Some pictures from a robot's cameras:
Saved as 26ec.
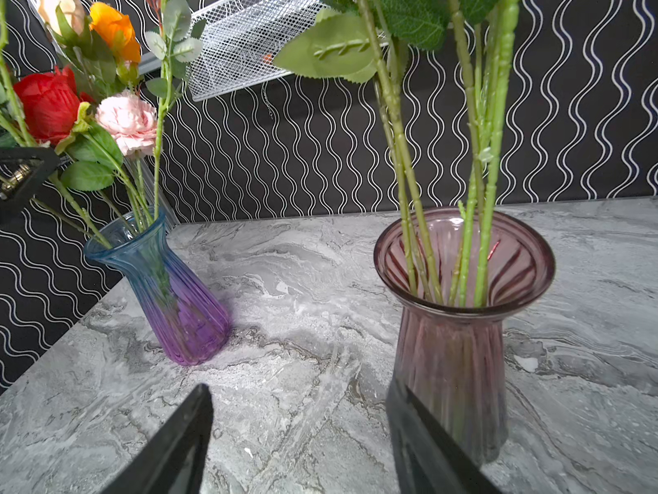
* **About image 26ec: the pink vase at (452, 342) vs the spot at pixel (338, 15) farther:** the pink vase at (452, 342)
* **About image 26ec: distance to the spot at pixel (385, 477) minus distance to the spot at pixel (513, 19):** 153 mm
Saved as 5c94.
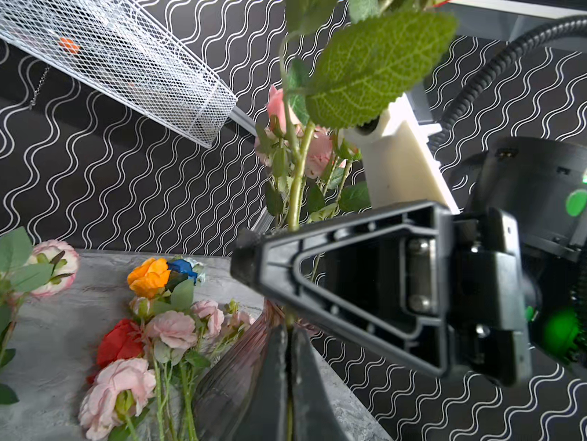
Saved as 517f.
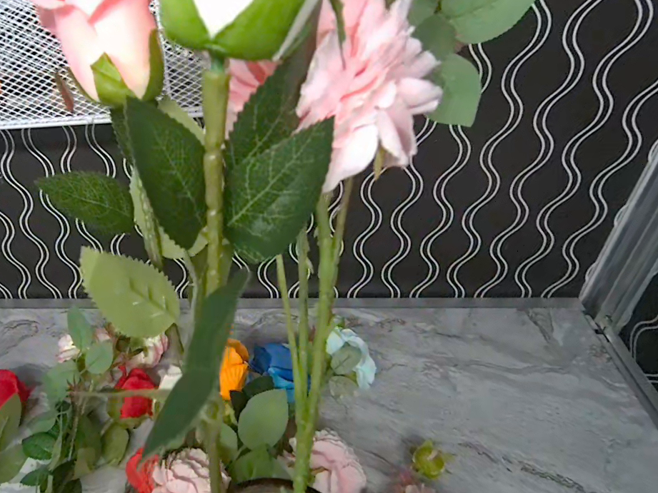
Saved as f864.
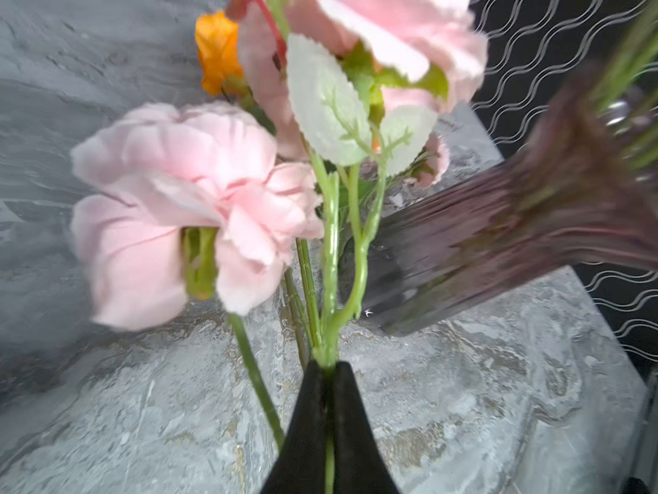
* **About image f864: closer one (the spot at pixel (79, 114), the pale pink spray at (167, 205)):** the pale pink spray at (167, 205)
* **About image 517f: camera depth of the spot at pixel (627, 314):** 729 mm
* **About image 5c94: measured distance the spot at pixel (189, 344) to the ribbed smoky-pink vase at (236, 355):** 77 mm
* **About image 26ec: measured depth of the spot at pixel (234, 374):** 393 mm
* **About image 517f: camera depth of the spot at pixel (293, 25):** 118 mm
